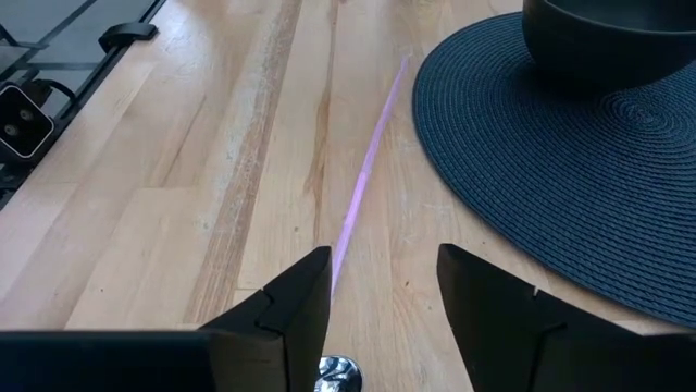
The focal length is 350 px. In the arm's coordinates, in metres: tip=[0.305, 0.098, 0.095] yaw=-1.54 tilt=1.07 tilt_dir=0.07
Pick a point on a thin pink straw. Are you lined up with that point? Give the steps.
Thin pink straw: at (349, 223)
Spot straight below the gripper: (381, 356)
Gap right in the picture: about -0.016 m
Gap up in the picture: about 0.086 m
Picture right, in the arm's axes = (cos(yaw), sin(yaw)) = (cos(-1.54), sin(-1.54)) = (0.031, -1.000)
Picture up, in the arm's axes = (-sin(yaw), cos(yaw)) = (1.000, 0.031)
Move = gap right * picture right + gap up * picture up = -0.016 * (0.031, -1.000) + 0.086 * (1.000, 0.031) = (0.086, 0.019) m
Goal = tip + move = (0.305, 0.098) + (0.086, 0.019) = (0.391, 0.117) m
Length of the move = sqrt(0.086^2 + 0.019^2) = 0.088 m
Lined up (within 0.02 m)? 0.088 >= 0.02, so no
